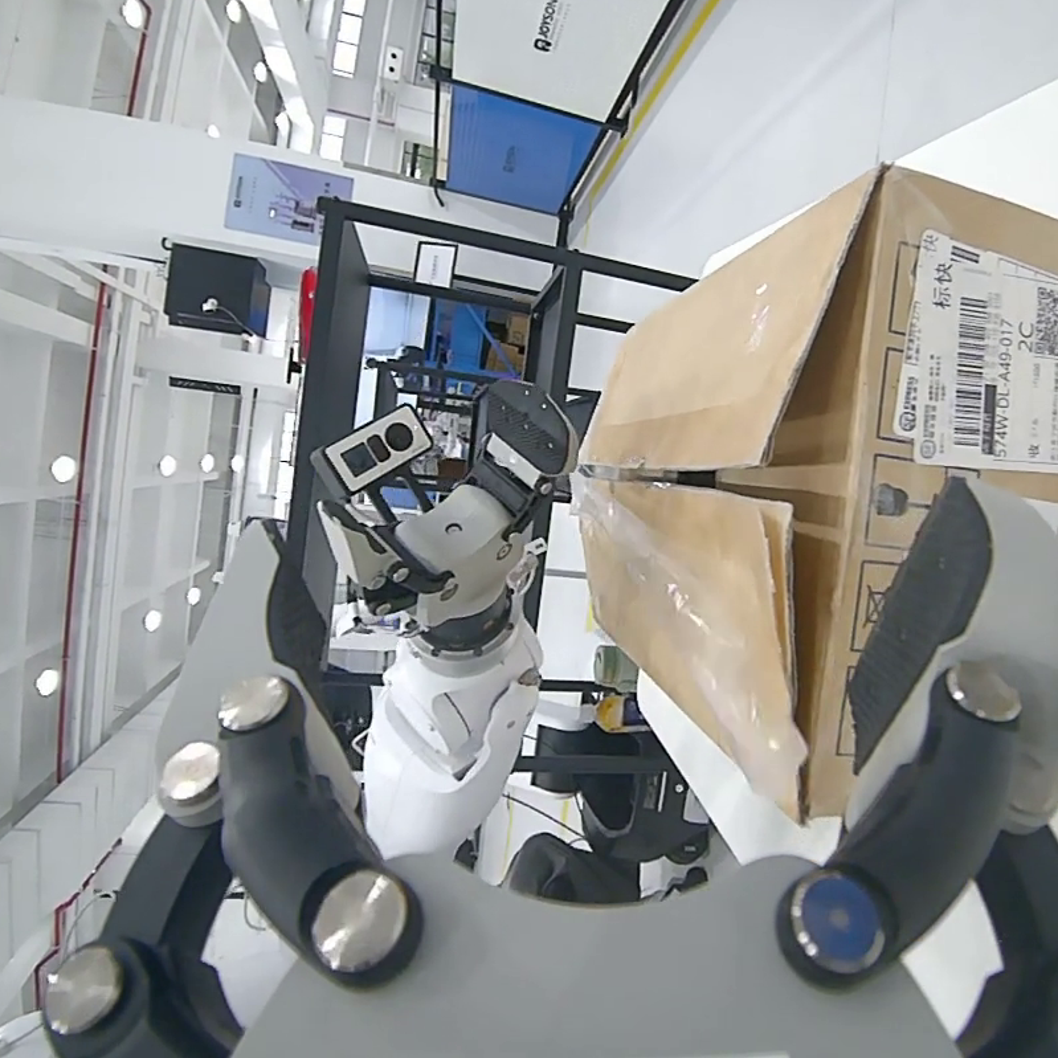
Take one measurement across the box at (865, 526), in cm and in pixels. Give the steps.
Real span ≈ 23.2 cm
Opposite edges: (829, 813), (910, 172)
Apparent span = √((910 - 829)² + (813 - 172)²) = 646 px
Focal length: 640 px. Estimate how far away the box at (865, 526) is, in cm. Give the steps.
Depth = focal length × real span / apparent span = 640 × 23.2 / 646 = 23.0 cm
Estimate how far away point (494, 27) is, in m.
3.075
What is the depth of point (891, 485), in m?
0.229
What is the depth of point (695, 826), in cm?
146.2
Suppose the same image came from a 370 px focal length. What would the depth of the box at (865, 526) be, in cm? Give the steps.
Depth = focal length × real span / apparent span = 370 × 23.2 / 646 = 13.3 cm
